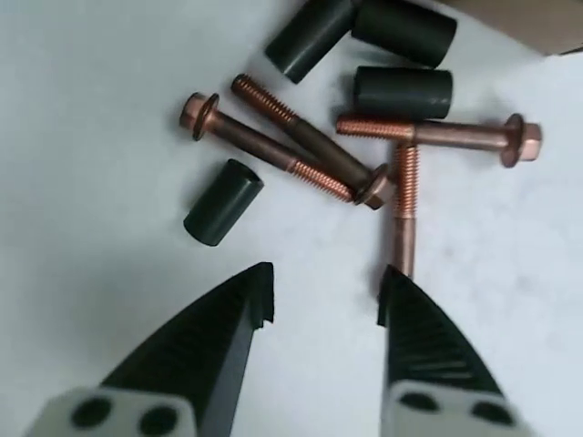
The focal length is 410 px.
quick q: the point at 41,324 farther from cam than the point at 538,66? yes
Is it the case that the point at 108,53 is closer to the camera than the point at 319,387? yes
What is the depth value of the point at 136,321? 19.5 centimetres
